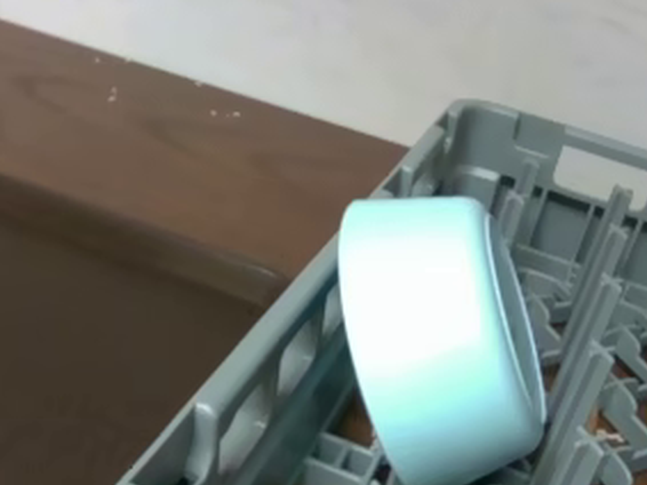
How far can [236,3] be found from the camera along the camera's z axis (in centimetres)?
64.0

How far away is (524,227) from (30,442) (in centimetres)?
30.8

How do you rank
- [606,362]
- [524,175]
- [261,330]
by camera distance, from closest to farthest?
[261,330]
[606,362]
[524,175]

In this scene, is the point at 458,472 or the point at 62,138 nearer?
the point at 458,472

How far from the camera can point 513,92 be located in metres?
0.582

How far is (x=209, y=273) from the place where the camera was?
0.426 metres

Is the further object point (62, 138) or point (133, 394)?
point (62, 138)

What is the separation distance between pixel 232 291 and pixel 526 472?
189 millimetres

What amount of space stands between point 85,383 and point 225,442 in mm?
143

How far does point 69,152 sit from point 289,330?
1.124 ft

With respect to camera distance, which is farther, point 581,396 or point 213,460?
point 581,396

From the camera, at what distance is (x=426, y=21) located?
585 millimetres

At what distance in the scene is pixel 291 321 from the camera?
9.64 inches

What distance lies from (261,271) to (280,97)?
276 mm

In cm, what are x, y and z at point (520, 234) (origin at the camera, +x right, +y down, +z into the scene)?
(12.8, -0.5, 47.0)

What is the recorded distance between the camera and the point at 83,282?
0.406 m

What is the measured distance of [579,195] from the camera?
45.8 cm

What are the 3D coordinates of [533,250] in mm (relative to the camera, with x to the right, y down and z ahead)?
(139, 5, 474)

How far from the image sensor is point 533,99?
0.577m

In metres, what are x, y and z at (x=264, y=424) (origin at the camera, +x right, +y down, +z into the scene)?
(-0.019, 0.059, 0.243)

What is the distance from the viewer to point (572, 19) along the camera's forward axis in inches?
21.35

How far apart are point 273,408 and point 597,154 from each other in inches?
11.51

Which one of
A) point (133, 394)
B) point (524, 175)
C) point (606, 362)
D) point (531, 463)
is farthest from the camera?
point (524, 175)
